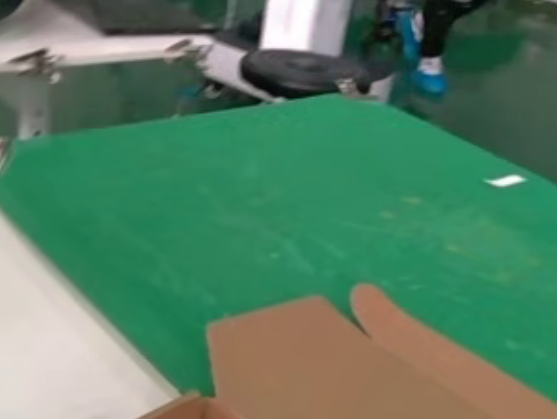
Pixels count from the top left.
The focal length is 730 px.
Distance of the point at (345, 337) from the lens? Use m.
The camera is 0.551 metres from the point at (345, 337).

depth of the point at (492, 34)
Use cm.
I'd say 476.4 centimetres.

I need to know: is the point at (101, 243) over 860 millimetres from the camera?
No

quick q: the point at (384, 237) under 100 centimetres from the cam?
Yes

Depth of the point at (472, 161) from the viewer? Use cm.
Looks like 95.7 centimetres.

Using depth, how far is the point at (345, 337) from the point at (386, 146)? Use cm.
Looks like 45.4 centimetres.

